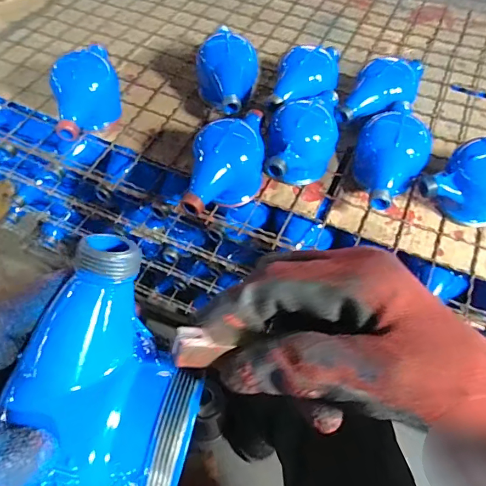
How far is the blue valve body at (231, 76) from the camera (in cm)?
59.8
